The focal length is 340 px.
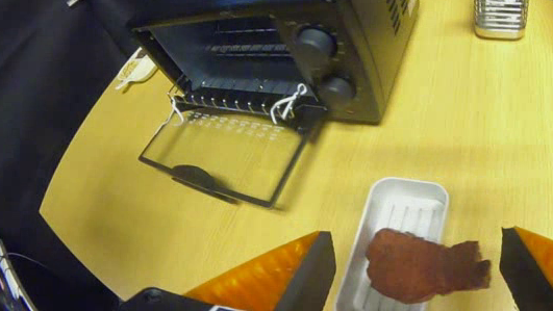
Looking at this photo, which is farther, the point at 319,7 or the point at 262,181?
the point at 262,181

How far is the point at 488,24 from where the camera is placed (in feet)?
1.116

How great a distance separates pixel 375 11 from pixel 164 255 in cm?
41.4

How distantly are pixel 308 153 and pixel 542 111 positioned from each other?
0.877 feet

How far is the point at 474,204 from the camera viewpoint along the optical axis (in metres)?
0.269

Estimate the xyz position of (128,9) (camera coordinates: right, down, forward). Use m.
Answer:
(-0.536, -0.483, 0.956)

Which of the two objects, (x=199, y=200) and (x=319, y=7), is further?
(x=199, y=200)

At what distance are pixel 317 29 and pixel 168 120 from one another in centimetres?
37.2

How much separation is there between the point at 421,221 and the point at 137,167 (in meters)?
0.448

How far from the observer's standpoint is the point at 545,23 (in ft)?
1.056

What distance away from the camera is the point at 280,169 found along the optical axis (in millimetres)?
398

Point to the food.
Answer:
(424, 267)

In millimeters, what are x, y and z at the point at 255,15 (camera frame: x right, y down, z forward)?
(-26, -137, 280)

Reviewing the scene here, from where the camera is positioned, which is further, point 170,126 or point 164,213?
point 170,126

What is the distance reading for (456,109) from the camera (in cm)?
32.9

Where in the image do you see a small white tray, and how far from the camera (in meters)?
(403,208), 0.288 meters

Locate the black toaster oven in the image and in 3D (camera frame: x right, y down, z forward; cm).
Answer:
(288, 14), at (0.4, -13.2, 26.2)

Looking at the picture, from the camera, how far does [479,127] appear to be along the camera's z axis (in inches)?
12.00

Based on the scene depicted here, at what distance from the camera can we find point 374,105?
1.104 feet

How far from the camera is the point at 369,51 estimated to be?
0.955 ft
